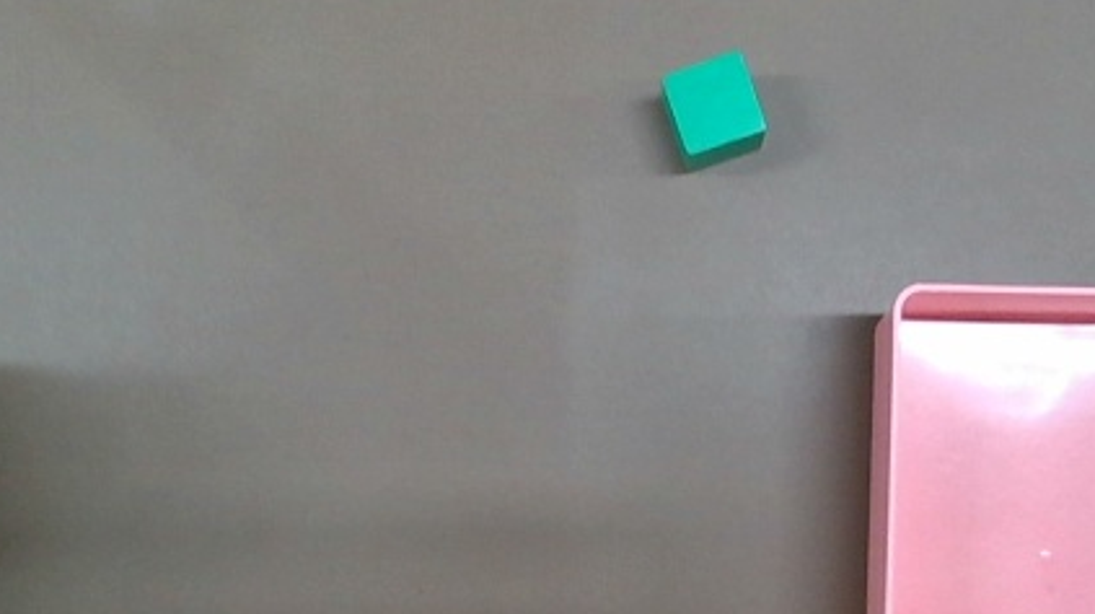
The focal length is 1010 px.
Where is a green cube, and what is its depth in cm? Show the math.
Pixel: (715, 115)
Edge pixels: (698, 63), (729, 156)
Size in the image = √((729 − 698)² + (156 − 63)²) = 98 px
Real size ≈ 5.6 cm
Distance from the camera = focal length × real size ÷ size in the image = 1010 × 5.6 ÷ 98 = 57.7 cm
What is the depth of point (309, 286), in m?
0.638
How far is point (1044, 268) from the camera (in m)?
0.620
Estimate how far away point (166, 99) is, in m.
0.635
